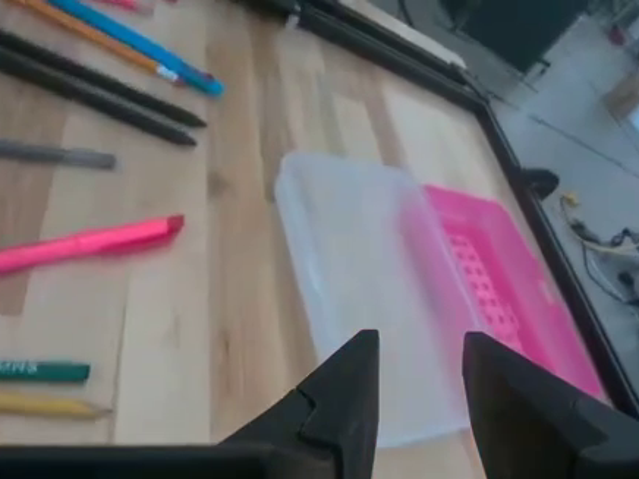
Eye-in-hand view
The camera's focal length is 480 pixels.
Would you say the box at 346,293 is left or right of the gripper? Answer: Easy: left.
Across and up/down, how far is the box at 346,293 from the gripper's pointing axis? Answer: The gripper should go 3.4 cm to the left and 8.3 cm down.
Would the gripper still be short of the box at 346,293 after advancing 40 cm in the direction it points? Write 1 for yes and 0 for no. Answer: 0
